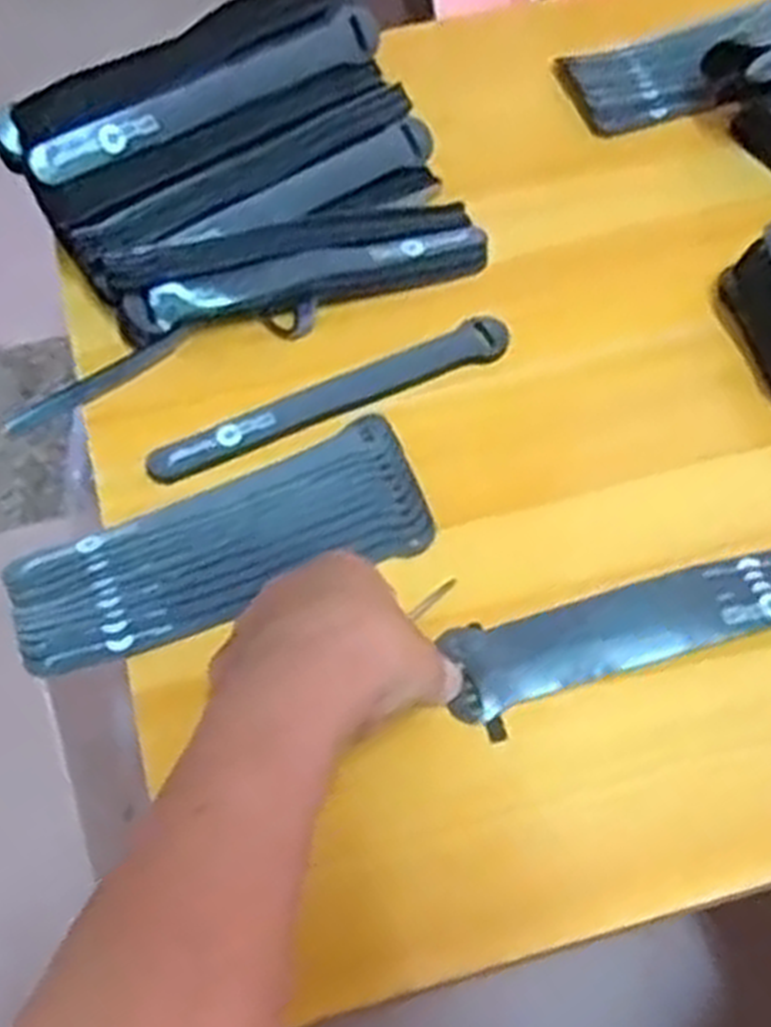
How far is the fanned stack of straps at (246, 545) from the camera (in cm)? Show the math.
Opposite edges: (18, 643), (415, 477)
Actual size ≈ 21.0 cm
Size in pixels = sqrt((415 - 18)^2 + (643 - 477)^2) = 430 px
Focal length ≈ 1130 px
Distance = focal length * actual size / size in pixels = 1130 * 21.0 / 430 = 55.2 cm
